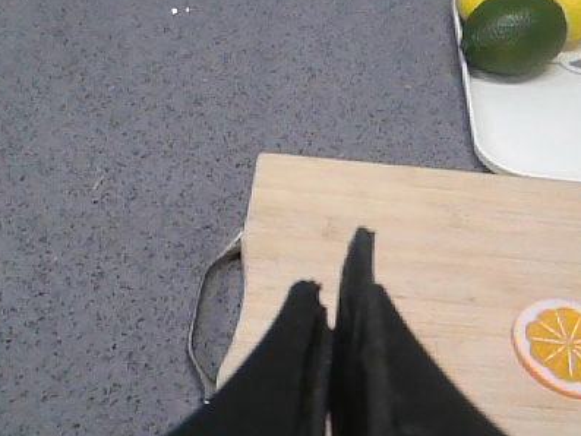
Prompt: Distance of the spot at column 56, row 288 from the lens, in m?
Response: 0.383 meters

Prompt: Verify: the spot at column 332, row 183 has smaller depth from the camera than the spot at column 480, row 100. True or false?
Response: true

Prompt: Which sits in front relative to the camera, the spot at column 529, row 88 or the spot at column 145, row 193?
Response: the spot at column 145, row 193

Prompt: From where the camera sits, does the spot at column 498, row 161 lie nearer than the spot at column 199, row 277? True or false?
Response: false

